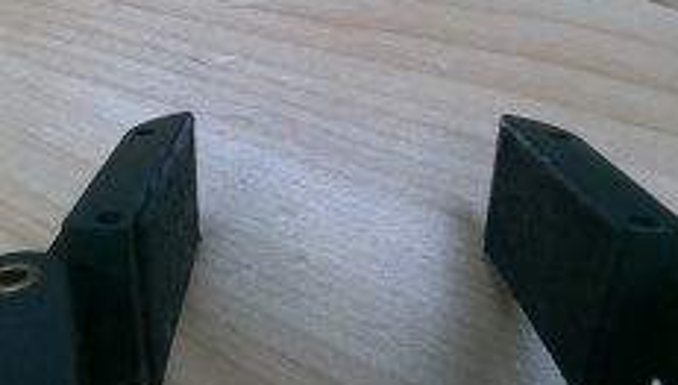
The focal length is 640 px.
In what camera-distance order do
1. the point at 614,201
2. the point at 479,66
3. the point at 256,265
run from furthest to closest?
the point at 479,66 → the point at 256,265 → the point at 614,201

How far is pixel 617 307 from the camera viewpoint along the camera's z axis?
7.0 centimetres

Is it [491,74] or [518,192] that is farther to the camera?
[491,74]

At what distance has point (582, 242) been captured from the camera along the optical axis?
0.073 metres

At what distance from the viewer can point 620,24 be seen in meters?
0.133

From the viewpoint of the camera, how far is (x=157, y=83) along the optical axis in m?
0.120

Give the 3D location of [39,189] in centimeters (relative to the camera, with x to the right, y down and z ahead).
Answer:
(-5.3, 0.0, 10.9)

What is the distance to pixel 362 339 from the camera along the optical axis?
102mm

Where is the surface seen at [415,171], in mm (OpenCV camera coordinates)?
(13, -4, 115)

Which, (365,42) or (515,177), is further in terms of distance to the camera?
(365,42)

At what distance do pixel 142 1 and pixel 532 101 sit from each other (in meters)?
0.081

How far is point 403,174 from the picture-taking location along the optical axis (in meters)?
0.115

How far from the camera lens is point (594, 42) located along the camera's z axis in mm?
130

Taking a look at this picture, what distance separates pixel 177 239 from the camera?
0.081m

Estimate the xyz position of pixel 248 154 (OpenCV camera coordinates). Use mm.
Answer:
(-17, -7, 115)

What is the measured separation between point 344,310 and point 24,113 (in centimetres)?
6.9

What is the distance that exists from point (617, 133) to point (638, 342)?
6.0 cm

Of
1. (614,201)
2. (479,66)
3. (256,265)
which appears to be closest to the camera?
(614,201)

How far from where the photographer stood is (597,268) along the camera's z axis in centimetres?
7.0

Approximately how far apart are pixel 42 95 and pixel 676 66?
124mm

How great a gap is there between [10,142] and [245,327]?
56 mm

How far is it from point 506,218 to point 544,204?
0.012 meters
